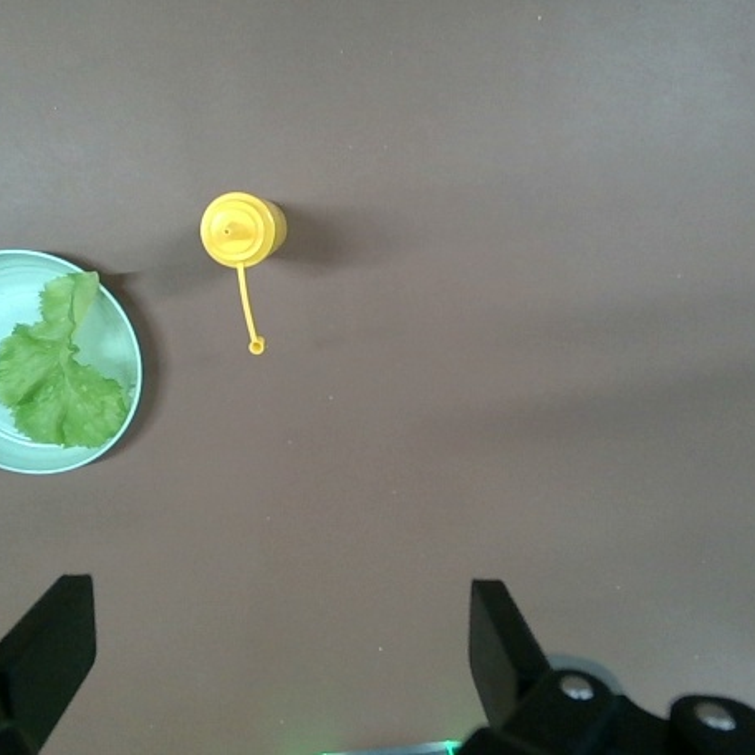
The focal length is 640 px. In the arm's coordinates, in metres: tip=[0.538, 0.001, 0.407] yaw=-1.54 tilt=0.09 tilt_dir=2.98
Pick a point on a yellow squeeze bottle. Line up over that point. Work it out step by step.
Yellow squeeze bottle: at (240, 230)
Spot straight below the gripper: (320, 334)
Gap right in the picture: about -0.045 m
Gap up in the picture: about 0.091 m
Picture right, in the arm's axes = (cos(yaw), sin(yaw)) = (cos(-1.54), sin(-1.54)) = (0.031, -1.000)
Picture up, in the arm's axes = (-sin(yaw), cos(yaw)) = (1.000, 0.031)
Move = gap right * picture right + gap up * picture up = -0.045 * (0.031, -1.000) + 0.091 * (1.000, 0.031) = (0.090, 0.048) m
Goal = tip + move = (0.538, 0.001) + (0.090, 0.048) = (0.628, 0.049) m
Distance to move = sqrt(0.090^2 + 0.048^2) = 0.102 m
Lined up already (within 0.02 m)? 0.102 >= 0.02, so no
